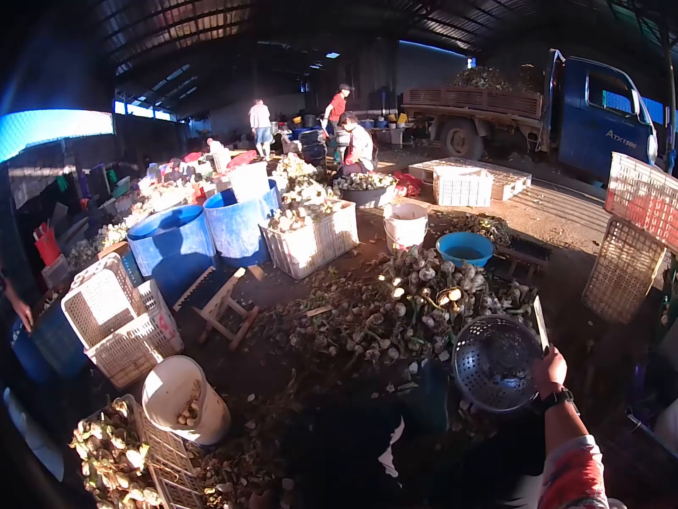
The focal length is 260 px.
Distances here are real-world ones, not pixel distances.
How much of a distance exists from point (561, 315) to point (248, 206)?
188.5cm

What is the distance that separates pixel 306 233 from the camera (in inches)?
57.81

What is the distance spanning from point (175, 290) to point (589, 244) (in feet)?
10.247

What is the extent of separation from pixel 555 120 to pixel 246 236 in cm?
342.8

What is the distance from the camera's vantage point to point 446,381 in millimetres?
709

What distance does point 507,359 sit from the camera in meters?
0.572

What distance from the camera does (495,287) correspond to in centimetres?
120.6

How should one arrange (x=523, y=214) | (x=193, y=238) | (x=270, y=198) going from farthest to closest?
(x=523, y=214), (x=270, y=198), (x=193, y=238)

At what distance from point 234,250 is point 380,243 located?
1.019 meters

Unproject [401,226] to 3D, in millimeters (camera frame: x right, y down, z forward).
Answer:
(366, -167, 1513)

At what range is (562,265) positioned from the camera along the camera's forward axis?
4.070 ft

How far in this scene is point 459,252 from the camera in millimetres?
1442

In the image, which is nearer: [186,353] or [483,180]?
[186,353]

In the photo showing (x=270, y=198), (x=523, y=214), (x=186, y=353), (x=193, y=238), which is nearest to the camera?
(x=186, y=353)

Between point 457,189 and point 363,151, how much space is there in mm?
1257

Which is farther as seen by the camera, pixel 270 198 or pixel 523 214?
pixel 523 214

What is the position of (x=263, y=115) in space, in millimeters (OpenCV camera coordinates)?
(-2226, -3825, 6343)

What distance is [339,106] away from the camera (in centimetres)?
426.6

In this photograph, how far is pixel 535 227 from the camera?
178.5cm

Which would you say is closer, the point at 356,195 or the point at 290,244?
the point at 290,244

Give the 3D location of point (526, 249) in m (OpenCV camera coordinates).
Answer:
(1.025, -0.034, 1.171)

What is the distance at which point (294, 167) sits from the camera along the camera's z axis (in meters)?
3.235

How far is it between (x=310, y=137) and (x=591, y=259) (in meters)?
3.967
